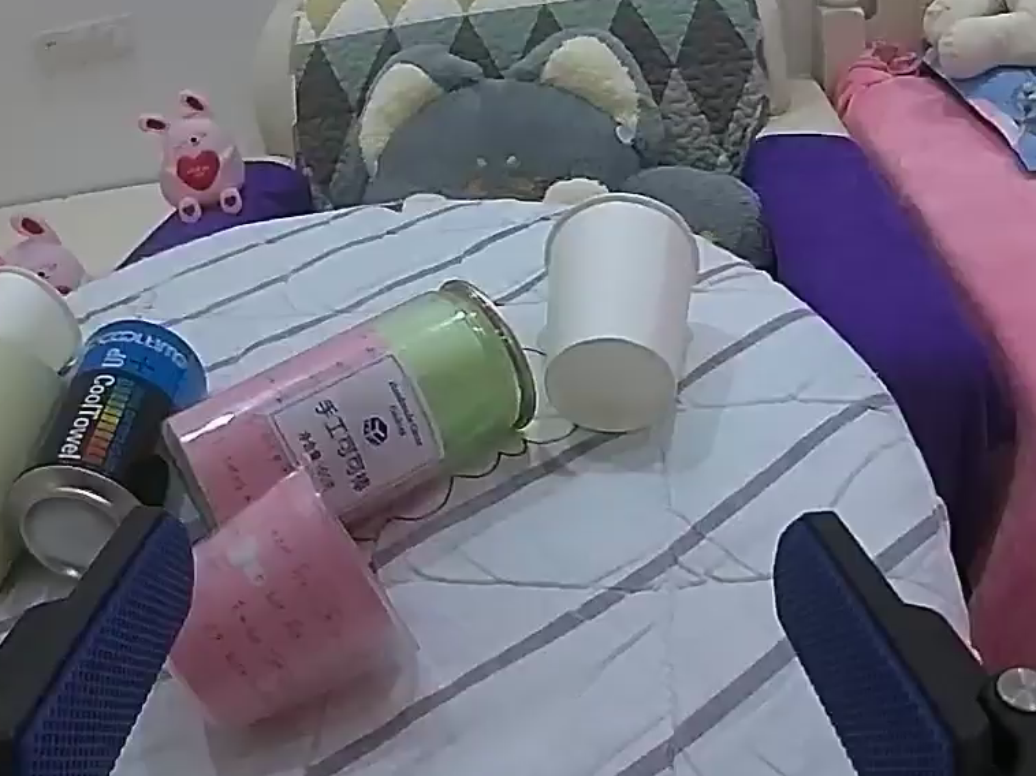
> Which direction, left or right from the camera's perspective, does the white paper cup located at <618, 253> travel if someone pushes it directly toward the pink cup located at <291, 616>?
left
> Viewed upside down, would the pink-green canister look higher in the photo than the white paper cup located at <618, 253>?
yes
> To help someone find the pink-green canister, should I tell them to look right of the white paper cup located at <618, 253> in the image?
no
